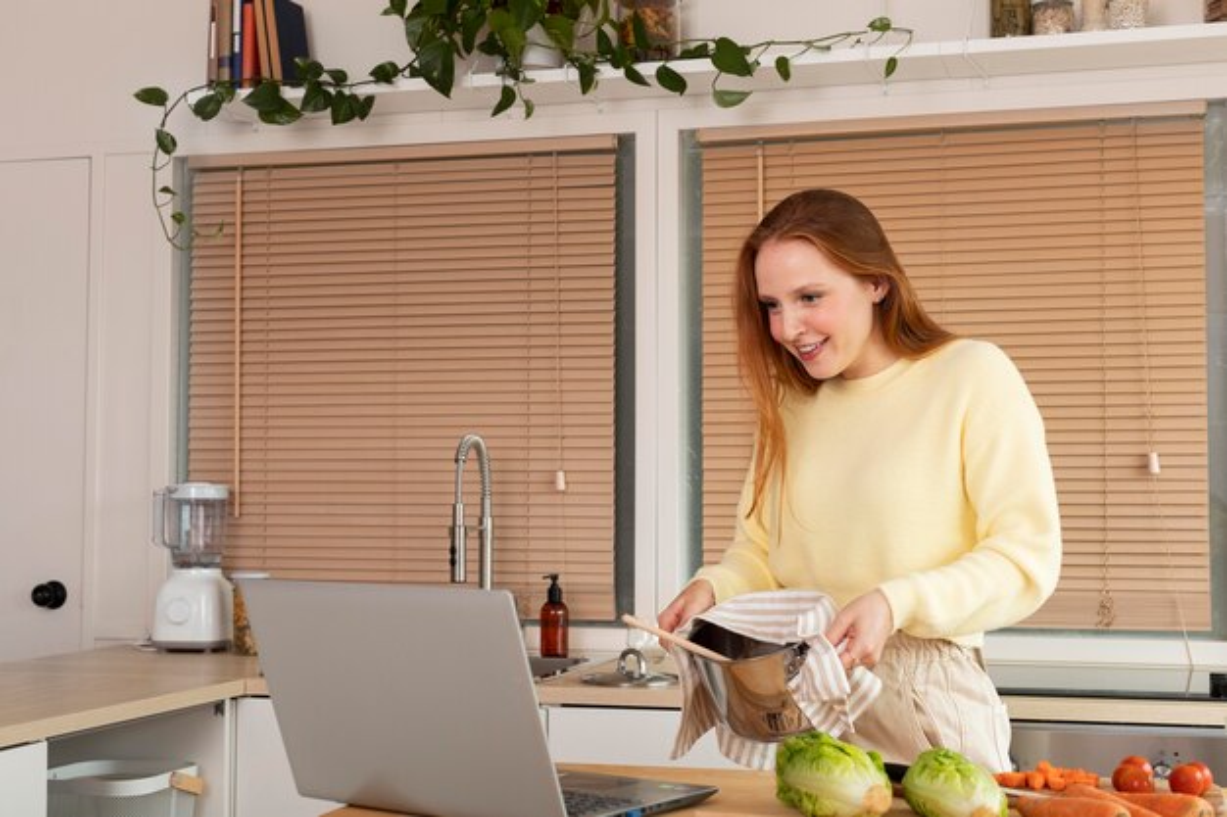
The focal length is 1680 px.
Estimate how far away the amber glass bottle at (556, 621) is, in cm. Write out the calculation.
Endpoints: (554, 573), (554, 658)
Real size ≈ 17.9 cm
Apparent size = 658 − 573 = 85 px
Depth = focal length × real size ÷ apparent size = 1680 × 17.9 ÷ 85 = 353.8 cm
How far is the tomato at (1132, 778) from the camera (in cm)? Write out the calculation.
Endpoints: (1111, 777), (1153, 780)
Real size ≈ 4.2 cm
Apparent size = √((1153 − 1111)² + (780 − 777)²) = 42 px
Depth = focal length × real size ÷ apparent size = 1680 × 4.2 ÷ 42 = 168.0 cm
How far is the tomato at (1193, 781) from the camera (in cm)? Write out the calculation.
Endpoints: (1168, 780), (1213, 780)
Real size ≈ 4.5 cm
Apparent size = 1213 − 1168 = 45 px
Depth = focal length × real size ÷ apparent size = 1680 × 4.5 ÷ 45 = 168.0 cm
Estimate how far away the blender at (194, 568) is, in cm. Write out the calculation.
Endpoints: (191, 481), (190, 651)
Real size ≈ 36.7 cm
Apparent size = √((191 − 190)² + (651 − 481)²) = 170 px
Depth = focal length × real size ÷ apparent size = 1680 × 36.7 ÷ 170 = 362.7 cm
